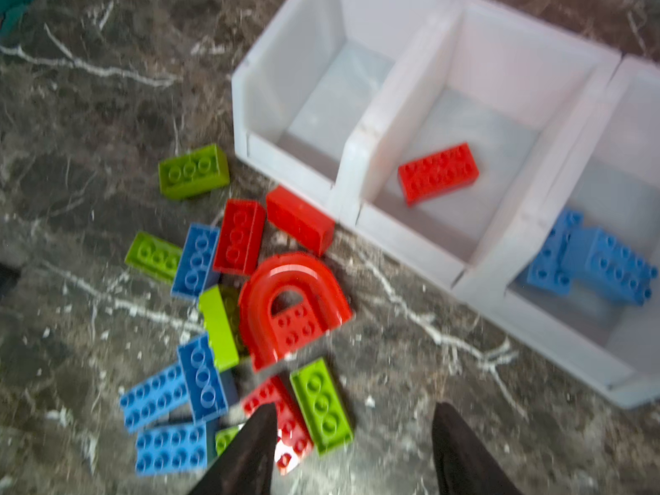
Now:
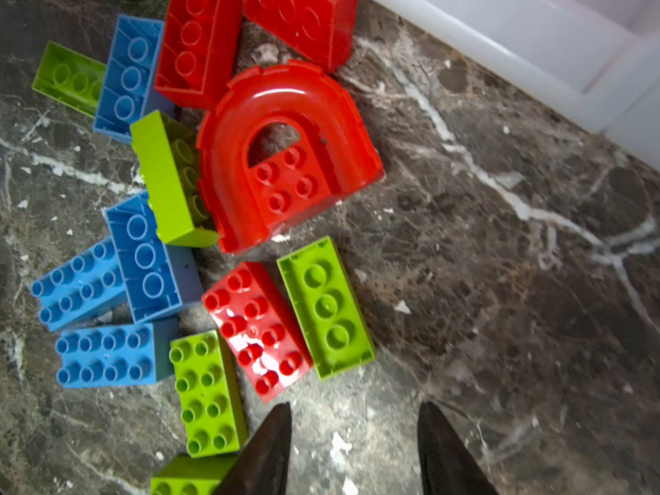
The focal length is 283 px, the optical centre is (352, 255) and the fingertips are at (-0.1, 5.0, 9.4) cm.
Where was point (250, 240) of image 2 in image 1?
[271, 361]
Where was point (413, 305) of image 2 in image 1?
[376, 399]
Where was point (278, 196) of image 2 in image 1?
[290, 335]
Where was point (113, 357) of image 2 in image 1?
[177, 449]
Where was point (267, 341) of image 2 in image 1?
[284, 431]
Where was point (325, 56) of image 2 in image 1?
[317, 249]
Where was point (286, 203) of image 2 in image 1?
[295, 339]
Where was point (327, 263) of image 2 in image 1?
[321, 375]
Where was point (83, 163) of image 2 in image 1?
[152, 306]
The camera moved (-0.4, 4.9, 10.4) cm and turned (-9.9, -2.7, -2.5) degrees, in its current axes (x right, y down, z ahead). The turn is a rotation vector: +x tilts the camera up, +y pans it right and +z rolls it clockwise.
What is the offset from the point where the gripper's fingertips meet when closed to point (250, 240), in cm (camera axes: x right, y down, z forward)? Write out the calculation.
Same point in image 1: (271, 361)
Lens distortion: small, but non-square pixels can throw off triangulation
Depth by eye ≈ 16.2 cm
Right of the camera = (x - centre x) · depth / focal length = (250 - 352) · 16.2 / 283 = -5.8 cm
Down from the camera = (y - centre y) · depth / focal length = (240 - 255) · 16.2 / 283 = -0.9 cm
From the fingertips = (right, down, depth) - fingertips = (-5.8, -0.9, 16.2) - (-0.1, 5.0, 9.4) = (-5.7, -5.9, 6.8) cm
Would the fingertips close on that exact spot? no
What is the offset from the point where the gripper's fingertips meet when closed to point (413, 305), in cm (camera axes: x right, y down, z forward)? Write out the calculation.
Same point in image 1: (376, 399)
Lens distortion: small, but non-square pixels can throw off triangulation
Depth by eye ≈ 15.4 cm
Right of the camera ≈ 3.3 cm
Down from the camera ≈ 2.5 cm
From the fingertips = (right, down, depth) - fingertips = (3.3, 2.5, 15.4) - (-0.1, 5.0, 9.4) = (3.4, -2.5, 6.0) cm
Would the fingertips close on that exact spot? no
